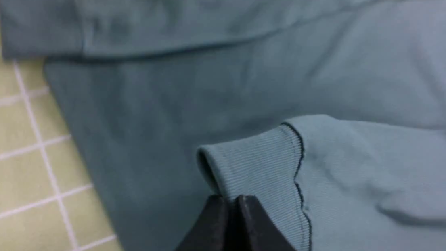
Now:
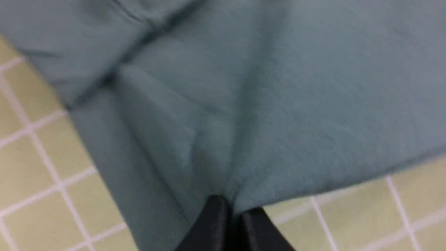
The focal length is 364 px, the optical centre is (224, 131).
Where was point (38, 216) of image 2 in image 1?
out of view
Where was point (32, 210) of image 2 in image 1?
out of view
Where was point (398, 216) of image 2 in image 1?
out of view
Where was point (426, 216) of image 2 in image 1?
out of view
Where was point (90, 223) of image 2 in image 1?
out of view
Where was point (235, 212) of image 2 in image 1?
on the gripper
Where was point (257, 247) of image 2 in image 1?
on the gripper
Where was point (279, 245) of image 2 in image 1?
on the gripper
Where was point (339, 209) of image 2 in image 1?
out of view
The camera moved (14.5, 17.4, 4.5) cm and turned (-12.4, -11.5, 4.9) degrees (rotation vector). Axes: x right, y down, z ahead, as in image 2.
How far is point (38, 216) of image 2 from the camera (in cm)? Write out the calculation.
Match in image 1: out of view, so can't triangulate
Depth by eye ≈ 24.2 cm
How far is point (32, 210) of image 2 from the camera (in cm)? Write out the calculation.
Match in image 1: out of view, so can't triangulate
Depth by eye ≈ 24.1 cm
